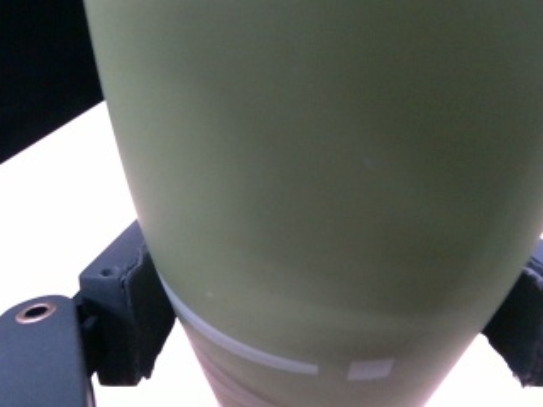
What's the camera depth reading for the green bottle at (353, 185), in cm? Answer in JSON.
Answer:
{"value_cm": 4.1}
Range to the surface at (542, 48), in cm? Answer in JSON.
Answer:
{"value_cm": 3.3}
What's the length of the vector from the surface at (229, 338) to the green bottle at (353, 185), in cm? Answer in JSON.
Answer:
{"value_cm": 3.6}
Tell me the distance from the viewpoint to the surface at (229, 338). Answer in cm. Answer in JSON.
Answer:
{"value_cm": 6.2}
Which is farther out, the surface at (296, 380) or the surface at (484, 382)? Answer in JSON.
Answer:
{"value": "surface at (484, 382)"}
